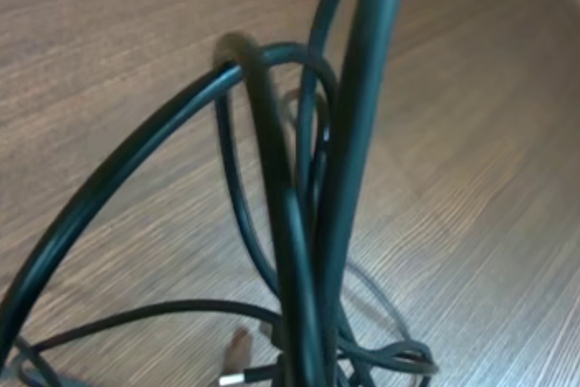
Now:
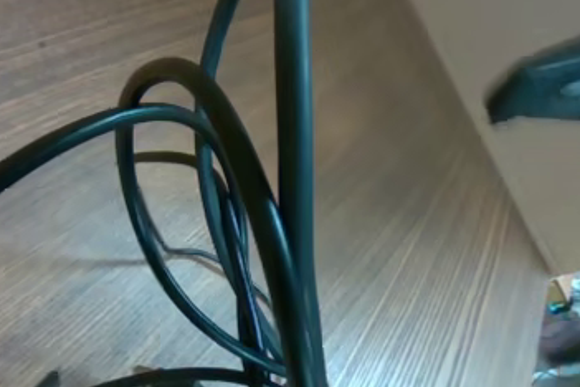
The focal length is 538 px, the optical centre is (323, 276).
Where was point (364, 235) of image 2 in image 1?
[546, 248]
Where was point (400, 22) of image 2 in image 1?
[568, 25]
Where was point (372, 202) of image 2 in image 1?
[552, 214]
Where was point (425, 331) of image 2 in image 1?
out of view
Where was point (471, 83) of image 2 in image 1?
out of view
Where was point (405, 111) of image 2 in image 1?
out of view
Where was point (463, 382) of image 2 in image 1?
out of view
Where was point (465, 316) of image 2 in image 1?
out of view
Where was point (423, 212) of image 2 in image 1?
out of view
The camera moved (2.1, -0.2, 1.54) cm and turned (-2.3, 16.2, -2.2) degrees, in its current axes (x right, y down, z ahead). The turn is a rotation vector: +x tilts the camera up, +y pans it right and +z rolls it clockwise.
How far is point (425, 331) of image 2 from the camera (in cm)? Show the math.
Match in image 1: out of view, so can't triangulate
Depth ≈ 52.3 cm
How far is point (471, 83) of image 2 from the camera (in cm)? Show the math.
Match in image 1: out of view, so can't triangulate
Depth ≈ 74.2 cm
